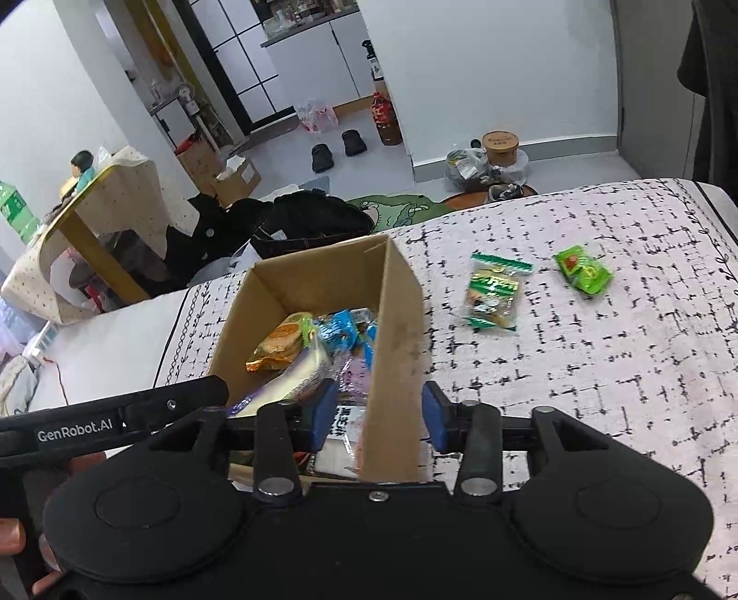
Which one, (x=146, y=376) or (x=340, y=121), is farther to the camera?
(x=340, y=121)

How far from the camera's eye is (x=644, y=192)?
323 millimetres

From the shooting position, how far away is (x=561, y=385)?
0.25 meters

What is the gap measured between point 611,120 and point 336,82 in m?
1.81

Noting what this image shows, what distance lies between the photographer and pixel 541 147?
118.5cm

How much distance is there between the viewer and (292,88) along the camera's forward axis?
2084 millimetres

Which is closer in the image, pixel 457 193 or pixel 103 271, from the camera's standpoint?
pixel 103 271

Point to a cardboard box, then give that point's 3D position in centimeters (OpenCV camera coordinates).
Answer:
[397, 332], at (1.3, 2.1, 25.5)

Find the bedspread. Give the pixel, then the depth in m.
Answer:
(576,369), 0.252 m

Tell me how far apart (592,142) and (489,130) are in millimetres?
466

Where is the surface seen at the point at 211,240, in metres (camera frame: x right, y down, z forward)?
(-0.718, -0.271, 1.334)

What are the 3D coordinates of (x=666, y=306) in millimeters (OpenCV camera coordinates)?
(259, 2, 231)

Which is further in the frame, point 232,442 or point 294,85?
point 294,85

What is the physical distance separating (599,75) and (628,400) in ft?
4.43

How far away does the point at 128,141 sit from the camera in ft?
3.76

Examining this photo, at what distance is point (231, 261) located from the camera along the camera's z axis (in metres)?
1.22

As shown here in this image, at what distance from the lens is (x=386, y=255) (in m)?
0.30

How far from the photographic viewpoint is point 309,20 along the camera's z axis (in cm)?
171.2

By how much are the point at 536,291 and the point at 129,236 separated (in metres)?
1.51
